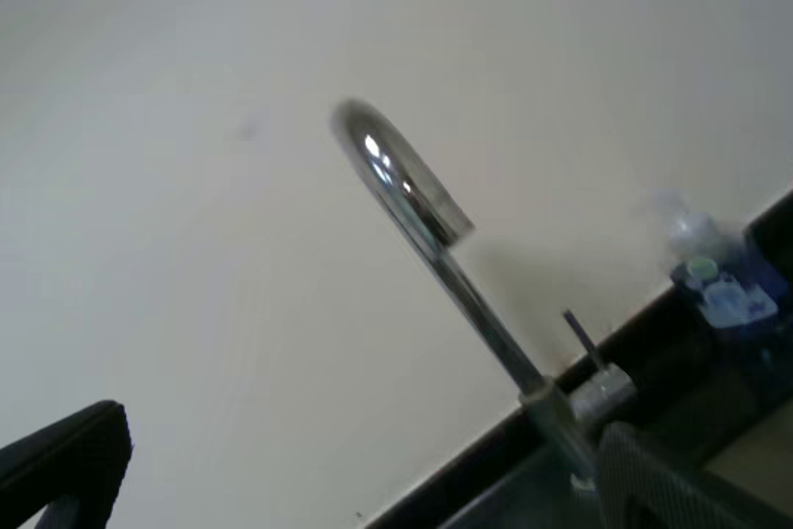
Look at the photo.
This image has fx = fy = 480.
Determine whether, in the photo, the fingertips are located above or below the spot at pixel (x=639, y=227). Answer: below
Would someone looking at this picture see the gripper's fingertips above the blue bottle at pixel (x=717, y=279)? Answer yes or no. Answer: no
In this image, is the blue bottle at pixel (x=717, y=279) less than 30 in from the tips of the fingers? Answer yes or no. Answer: yes
